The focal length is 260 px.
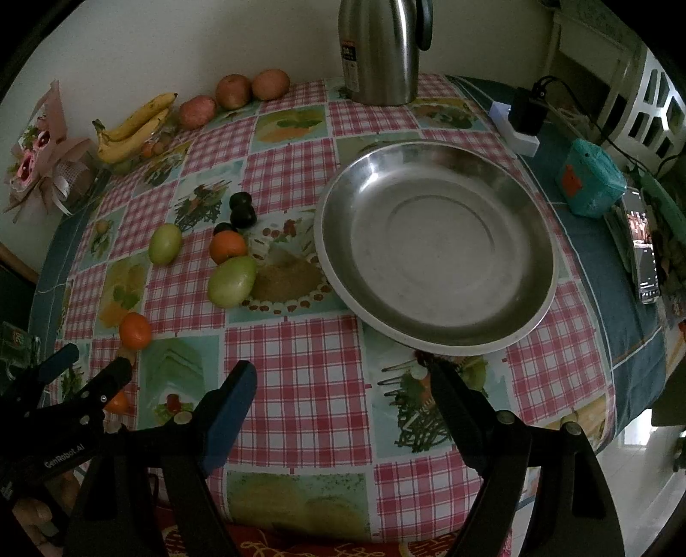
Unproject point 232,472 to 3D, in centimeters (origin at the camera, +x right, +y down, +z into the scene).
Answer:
(-9.2, 15.0, 17.1)

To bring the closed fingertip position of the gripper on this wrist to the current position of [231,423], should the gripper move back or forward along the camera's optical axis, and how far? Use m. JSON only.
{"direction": "back", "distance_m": 0.049}

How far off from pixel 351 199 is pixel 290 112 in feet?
0.819

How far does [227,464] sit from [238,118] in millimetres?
514

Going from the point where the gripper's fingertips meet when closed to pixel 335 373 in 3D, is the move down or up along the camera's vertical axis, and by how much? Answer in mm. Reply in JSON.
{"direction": "down", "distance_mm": 26}

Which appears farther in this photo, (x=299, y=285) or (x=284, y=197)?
(x=284, y=197)

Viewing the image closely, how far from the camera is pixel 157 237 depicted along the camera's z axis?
24.1 centimetres

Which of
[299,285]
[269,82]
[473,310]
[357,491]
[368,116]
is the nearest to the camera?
[357,491]

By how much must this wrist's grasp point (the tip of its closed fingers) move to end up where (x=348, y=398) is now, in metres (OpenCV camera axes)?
(0.004, 0.044, 0.064)

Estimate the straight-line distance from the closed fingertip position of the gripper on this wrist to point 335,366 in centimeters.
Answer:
7.9

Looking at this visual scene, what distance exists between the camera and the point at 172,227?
250 mm

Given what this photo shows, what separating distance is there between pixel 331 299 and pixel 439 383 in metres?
0.145

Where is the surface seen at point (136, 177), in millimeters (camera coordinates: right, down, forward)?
(-402, -230, 361)

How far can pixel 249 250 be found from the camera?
26.0 centimetres

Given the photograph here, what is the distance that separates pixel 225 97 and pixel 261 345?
1.568ft

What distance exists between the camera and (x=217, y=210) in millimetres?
289

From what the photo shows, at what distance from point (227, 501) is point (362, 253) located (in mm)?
259

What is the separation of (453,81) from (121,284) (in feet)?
2.285

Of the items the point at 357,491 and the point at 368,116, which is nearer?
the point at 357,491

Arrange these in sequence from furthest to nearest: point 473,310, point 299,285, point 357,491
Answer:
point 299,285
point 473,310
point 357,491

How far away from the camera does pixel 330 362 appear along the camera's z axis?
8.17 inches

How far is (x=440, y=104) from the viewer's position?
0.337 m

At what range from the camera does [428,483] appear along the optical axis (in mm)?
152

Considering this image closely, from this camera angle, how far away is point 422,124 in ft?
1.026

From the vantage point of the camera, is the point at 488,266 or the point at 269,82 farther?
the point at 269,82

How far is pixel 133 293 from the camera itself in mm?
260

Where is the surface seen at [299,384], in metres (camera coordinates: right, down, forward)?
(-0.034, 0.072, 0.202)
